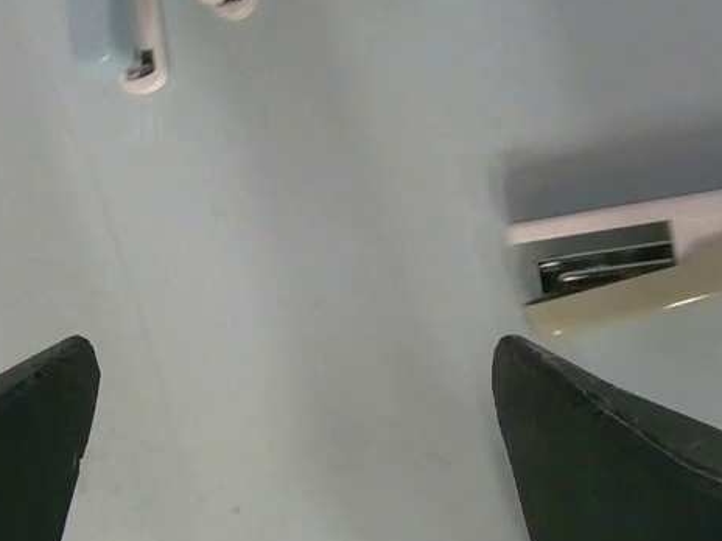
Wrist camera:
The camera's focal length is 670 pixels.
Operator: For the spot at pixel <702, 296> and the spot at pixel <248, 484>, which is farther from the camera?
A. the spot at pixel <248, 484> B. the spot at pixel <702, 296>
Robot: A
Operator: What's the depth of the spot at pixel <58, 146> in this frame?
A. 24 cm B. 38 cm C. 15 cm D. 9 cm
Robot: B
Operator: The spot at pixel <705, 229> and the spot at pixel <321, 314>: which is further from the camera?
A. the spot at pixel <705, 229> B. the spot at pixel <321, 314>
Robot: B
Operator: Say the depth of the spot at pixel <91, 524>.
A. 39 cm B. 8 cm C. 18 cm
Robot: A
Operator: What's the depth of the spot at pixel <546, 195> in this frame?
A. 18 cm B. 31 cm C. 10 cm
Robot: B
